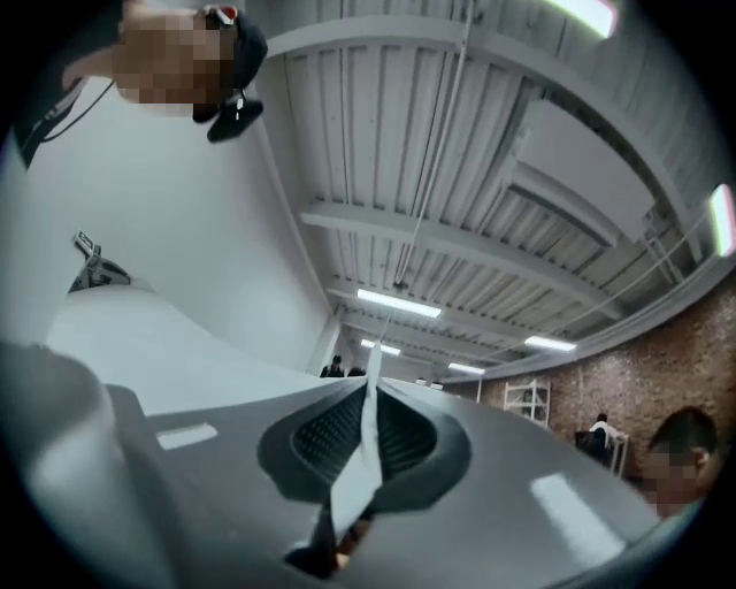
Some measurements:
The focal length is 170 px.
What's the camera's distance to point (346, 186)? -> 174cm
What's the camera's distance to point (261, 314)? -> 190cm
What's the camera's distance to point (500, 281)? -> 220cm
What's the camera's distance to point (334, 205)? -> 190cm
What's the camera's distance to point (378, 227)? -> 172cm
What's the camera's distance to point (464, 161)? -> 117cm
